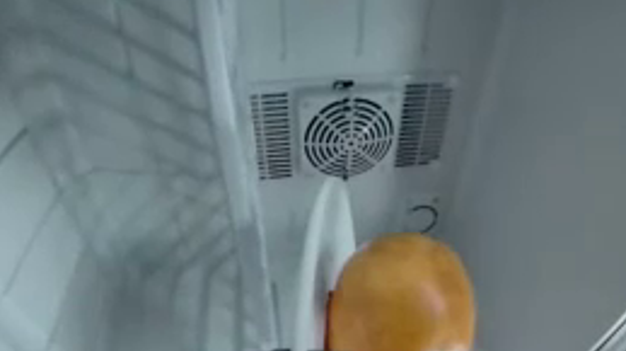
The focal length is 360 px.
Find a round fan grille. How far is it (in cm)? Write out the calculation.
Position in the image: (349, 136)
Edge pixels: (318, 167), (381, 104)
Size in the image = sqrt((381 - 318)^2 + (167 - 104)^2) = 89 px
Real size: about 8.0 cm
Distance from the camera = focal length * real size / size in the image = 360 * 8.0 / 89 = 32.4 cm
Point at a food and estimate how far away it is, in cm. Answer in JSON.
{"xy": [404, 306], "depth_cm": 14.0}
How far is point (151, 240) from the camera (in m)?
0.370
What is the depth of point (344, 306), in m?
0.147
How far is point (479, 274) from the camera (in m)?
0.355
